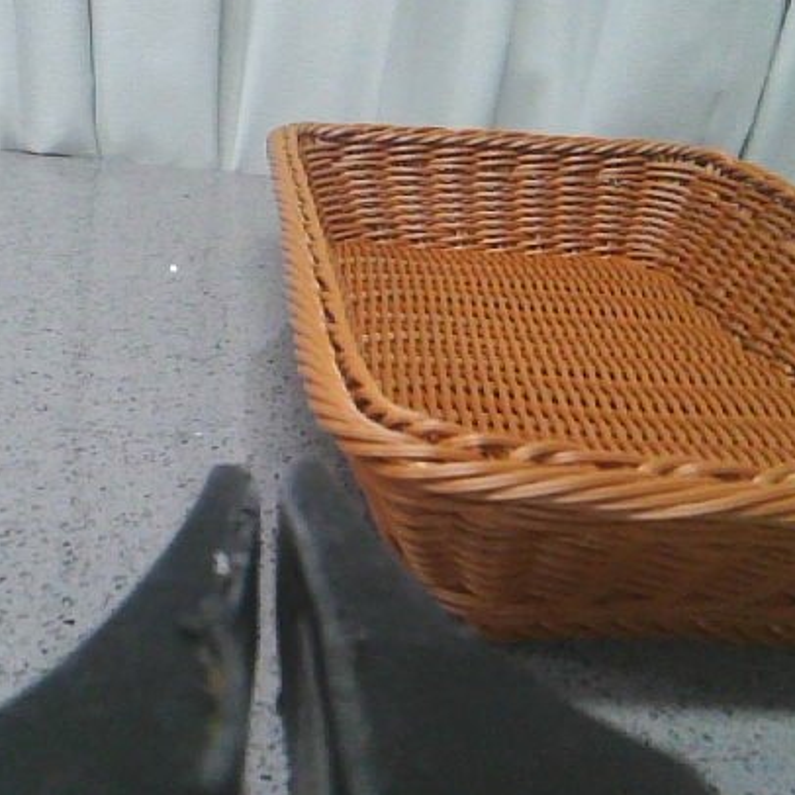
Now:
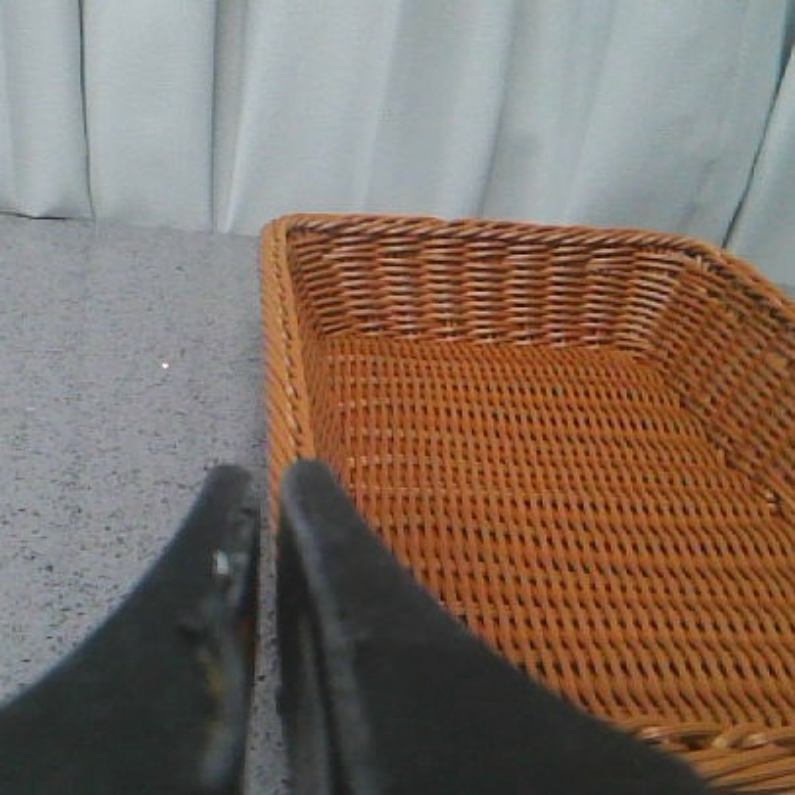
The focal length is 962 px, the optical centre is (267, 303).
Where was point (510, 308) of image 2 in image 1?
[521, 218]
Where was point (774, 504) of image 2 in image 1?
[794, 376]
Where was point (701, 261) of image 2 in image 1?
[713, 168]
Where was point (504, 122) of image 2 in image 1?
[510, 59]
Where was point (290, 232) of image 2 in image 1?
[300, 136]
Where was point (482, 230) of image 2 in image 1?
[492, 138]
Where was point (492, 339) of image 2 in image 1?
[503, 248]
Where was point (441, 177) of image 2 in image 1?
[448, 113]
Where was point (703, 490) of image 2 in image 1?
[721, 366]
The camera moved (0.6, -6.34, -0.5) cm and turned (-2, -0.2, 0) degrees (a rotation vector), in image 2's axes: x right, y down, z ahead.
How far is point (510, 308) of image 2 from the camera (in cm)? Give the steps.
In image 1: (521, 218)
Lens distortion: small
Corrected for the turn = (521, 218) rotated by (2, 0.2, 0) degrees = (526, 184)
Shift in y = 184 - 308 = -124 px
Pixels from centre = 184 - 303 = -119 px
Depth = (focal length * move down - pixels from centre * move ahead) / shift = (962 * (-6.34) - (-119) * (-0.5)) / (-124) = (-6099.08 - 59.5) / (-124) = -6158.58 / (-124) = 49.7 cm
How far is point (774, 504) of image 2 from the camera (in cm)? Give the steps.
In image 1: (794, 376)
Lens distortion: small
Corrected for the turn = (794, 376) rotated by (2, 0.2, 0) degrees = (797, 342)
Shift in y = 342 - 504 = -162 px
Pixels from centre = 342 - 303 = 39 px
Depth = (focal length * move down - pixels from centre * move ahead) / shift = (962 * (-6.34) - 39 * (-0.5)) / (-162) = (-6099.08 - (-19.5)) / (-162) = -6079.58 / (-162) = 37.5 cm
